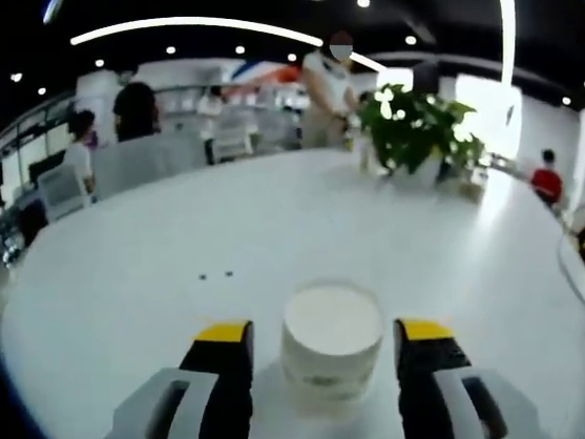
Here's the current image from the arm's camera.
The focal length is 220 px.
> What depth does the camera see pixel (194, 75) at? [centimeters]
I'd estimate 366.6 centimeters.
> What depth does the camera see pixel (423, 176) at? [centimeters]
I'd estimate 56.0 centimeters.
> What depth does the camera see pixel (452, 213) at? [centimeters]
I'd estimate 41.4 centimeters.
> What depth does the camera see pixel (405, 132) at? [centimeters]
I'd estimate 49.0 centimeters.
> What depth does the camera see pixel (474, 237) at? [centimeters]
I'd estimate 31.7 centimeters.
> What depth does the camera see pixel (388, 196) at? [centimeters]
I'd estimate 49.8 centimeters.
